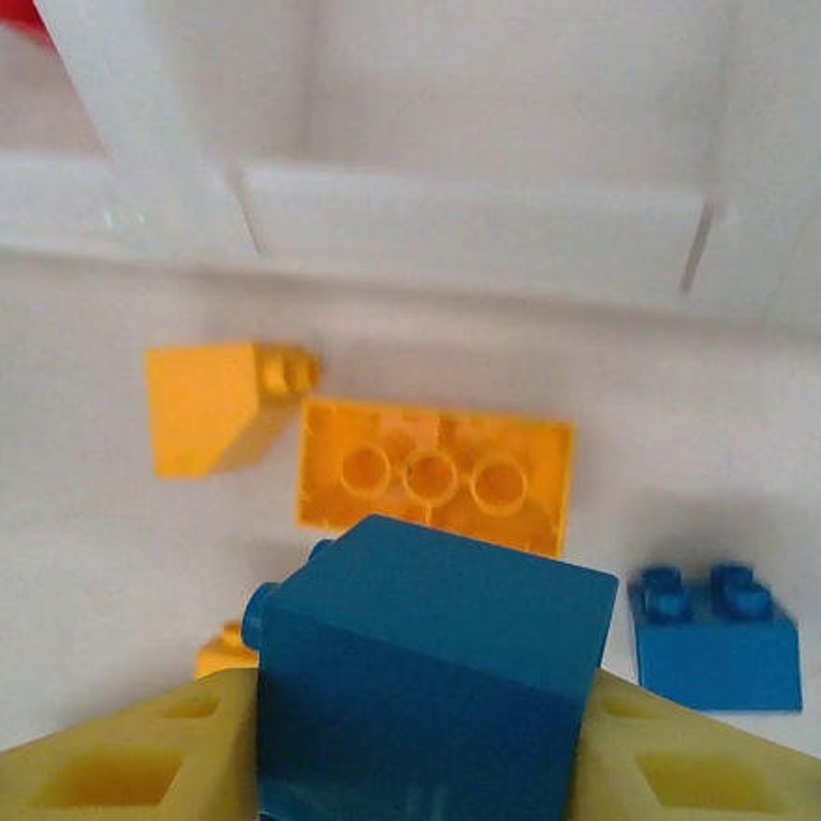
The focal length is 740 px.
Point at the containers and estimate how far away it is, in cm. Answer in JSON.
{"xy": [459, 234], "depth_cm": 14.5}
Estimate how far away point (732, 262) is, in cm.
13.3
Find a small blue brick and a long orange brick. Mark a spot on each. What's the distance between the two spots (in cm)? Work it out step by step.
Small blue brick: at (715, 635), depth ≈ 15.0 cm
Long orange brick: at (435, 476), depth ≈ 17.3 cm
Gap in the image plane ≈ 6.5 cm
Depth gap = 17.3 - 15.0 = 2.3 cm
Total distance = √(gap in the image plane² + depth gap²) = √(6.5² + 2.3²) = 6.9 cm
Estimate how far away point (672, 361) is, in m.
0.176
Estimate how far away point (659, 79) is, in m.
0.168
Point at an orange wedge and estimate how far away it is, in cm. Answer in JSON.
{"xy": [217, 405], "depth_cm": 17.1}
